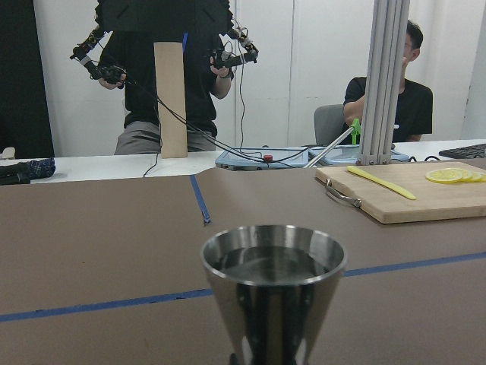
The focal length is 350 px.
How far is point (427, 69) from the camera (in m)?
2.51
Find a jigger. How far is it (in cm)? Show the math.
Location: (274, 275)
Edges: (214, 295), (332, 295)
Apparent size = 332 - 214 = 118 px
Real size ~ 3.4 cm
Depth = focal length * real size / apparent size = 350 * 3.4 / 118 = 10.1 cm
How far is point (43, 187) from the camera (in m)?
0.63
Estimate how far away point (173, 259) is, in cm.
38.7
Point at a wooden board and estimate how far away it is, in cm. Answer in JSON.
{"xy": [459, 199], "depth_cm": 52.3}
